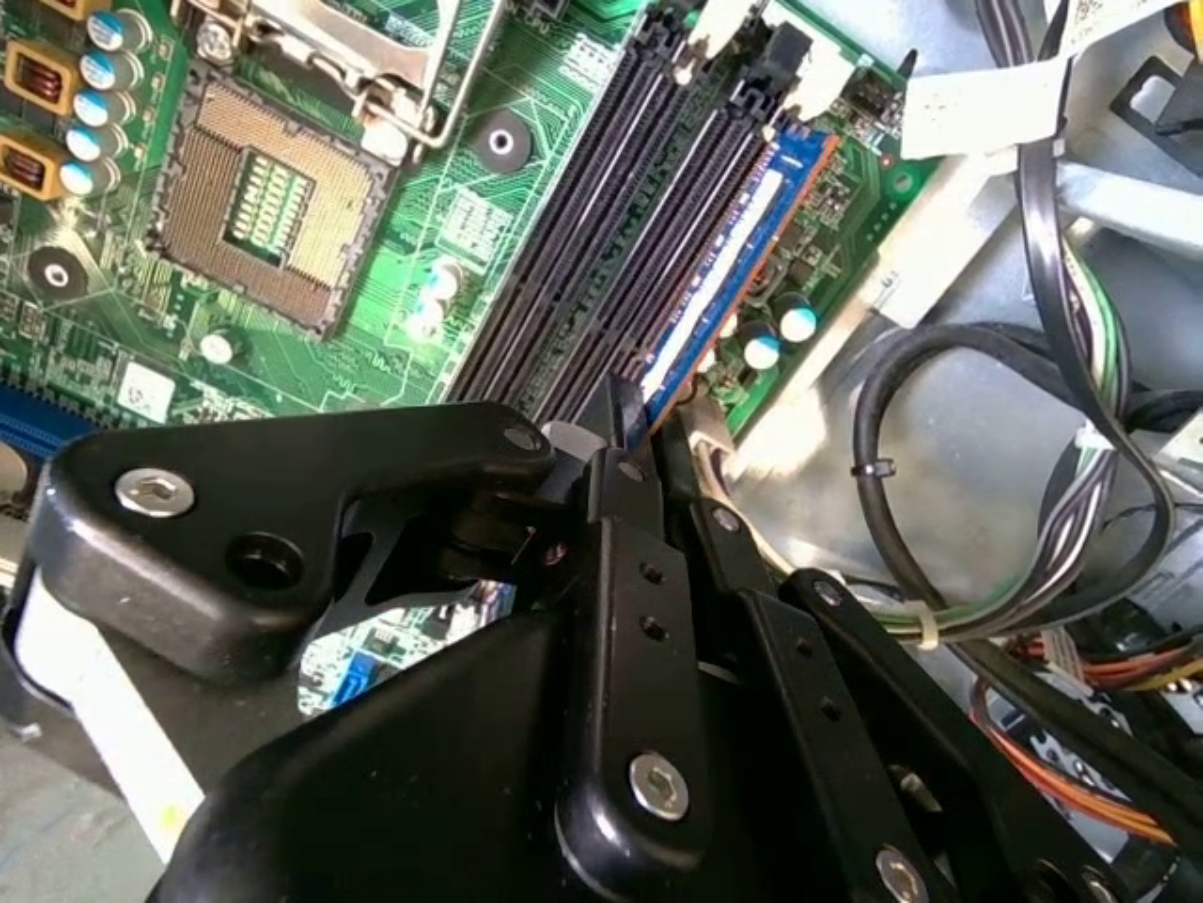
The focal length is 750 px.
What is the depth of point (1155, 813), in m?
0.147
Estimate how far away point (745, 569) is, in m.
0.113
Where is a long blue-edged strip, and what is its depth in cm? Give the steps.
Position in the image: (782, 177)
Opposite edges: (645, 399), (811, 131)
Apparent span = sqrt((811 - 645)^2 + (399 - 131)^2) = 315 px
Actual span ≈ 6.0 cm
Depth = focal length * actual span / apparent span = 750 * 6.0 / 315 = 14.3 cm
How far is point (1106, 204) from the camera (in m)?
0.122
